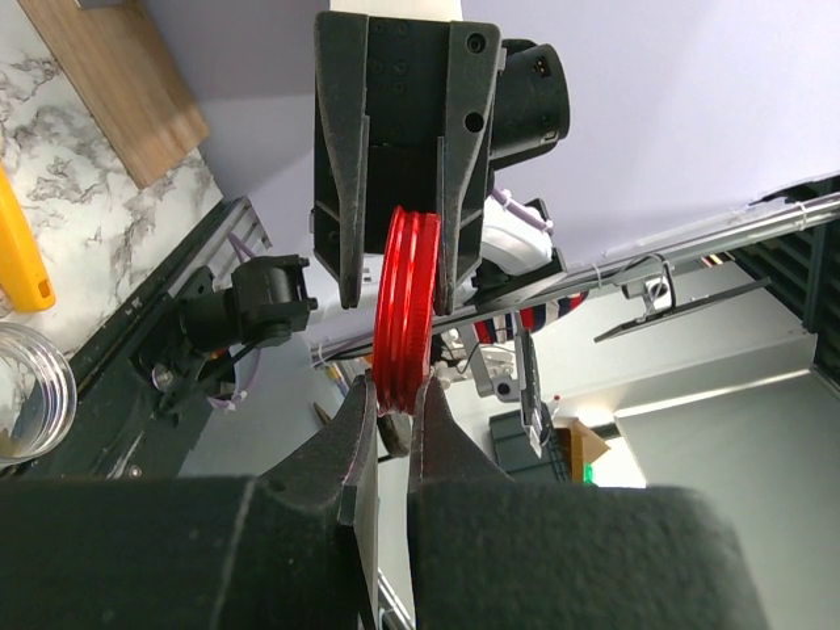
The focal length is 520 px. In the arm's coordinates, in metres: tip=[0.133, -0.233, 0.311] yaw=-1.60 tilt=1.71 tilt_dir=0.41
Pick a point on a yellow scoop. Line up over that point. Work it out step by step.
Yellow scoop: pixel (24, 281)
Spot straight below the gripper: left of the picture
Gap right in the picture ≈ -0.050 m (measured parallel to the ground, though from here the point appears right of the landing spot)
Gap up in the picture ≈ 0.213 m
Picture right, in the arm's axes = (cos(yaw), sin(yaw)) = (cos(-1.60), sin(-1.60)) = (-0.029, -1.000)
Picture up, in the arm's axes = (-sin(yaw), cos(yaw)) = (1.000, -0.029)
Move = gap right × picture right + gap up × picture up = -0.050 × (-0.029, -1.000) + 0.213 × (1.000, -0.029) = (0.214, 0.044) m
New position = tip + move = (0.133, -0.233) + (0.214, 0.044) = (0.347, -0.189) m
Distance to move = √(0.214² + 0.044²) = 0.218 m
Lined up already (within 0.02 m)? 0.218 ≥ 0.02, so no
